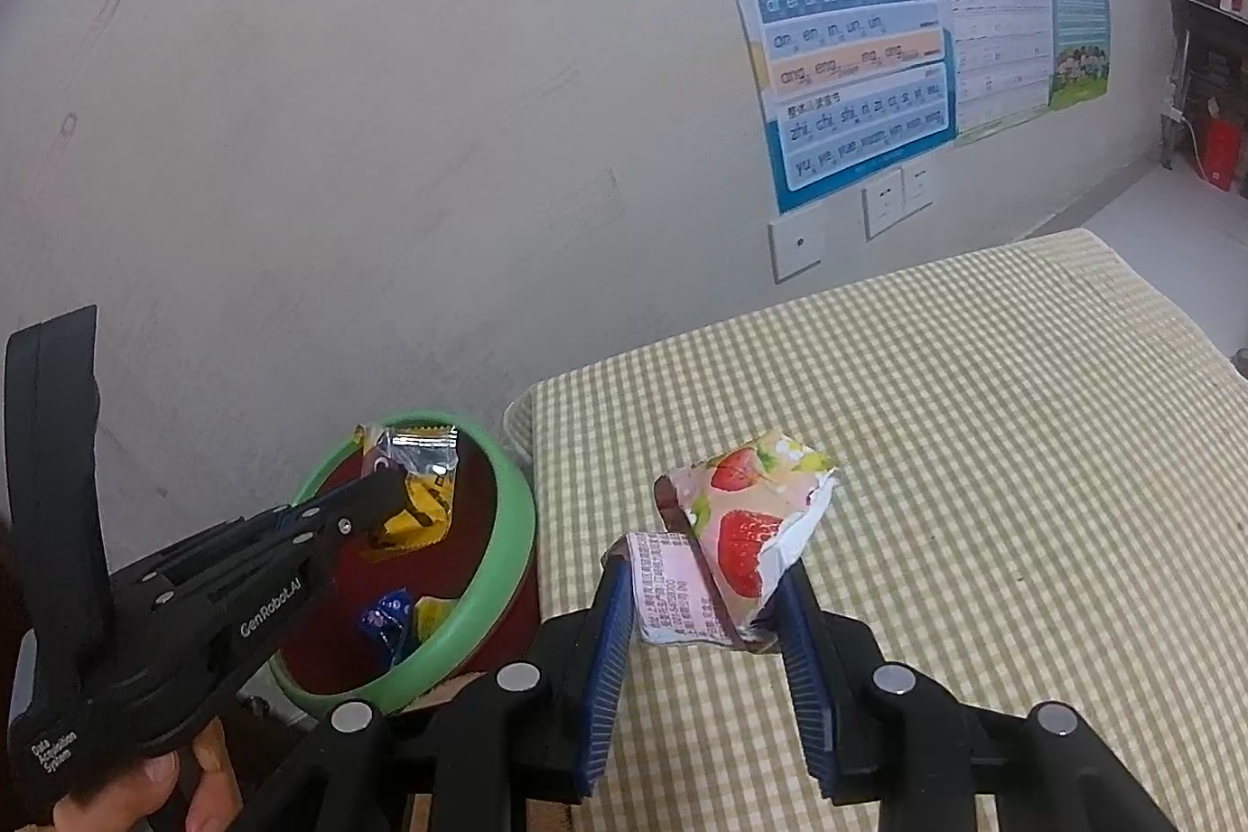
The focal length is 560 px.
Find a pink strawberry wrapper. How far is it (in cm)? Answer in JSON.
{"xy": [750, 504], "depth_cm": 12.0}
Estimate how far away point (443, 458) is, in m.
0.227
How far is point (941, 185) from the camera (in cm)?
80.1
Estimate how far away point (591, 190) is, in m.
0.514
